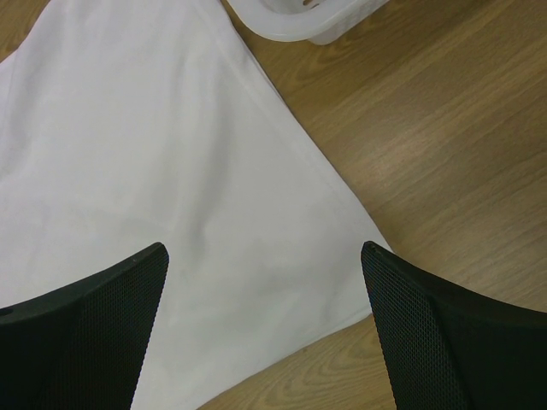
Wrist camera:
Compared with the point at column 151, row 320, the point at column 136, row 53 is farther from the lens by 7.5 inches.
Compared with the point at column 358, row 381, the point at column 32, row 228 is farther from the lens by 3.5 inches.
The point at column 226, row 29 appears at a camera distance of 11.7 inches.
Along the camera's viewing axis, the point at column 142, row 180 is 12.6 inches out.
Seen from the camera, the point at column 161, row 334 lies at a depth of 12.4 inches.
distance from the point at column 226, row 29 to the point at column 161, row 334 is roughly 11.3 inches
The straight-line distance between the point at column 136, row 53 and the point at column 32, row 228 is 8.5 inches.
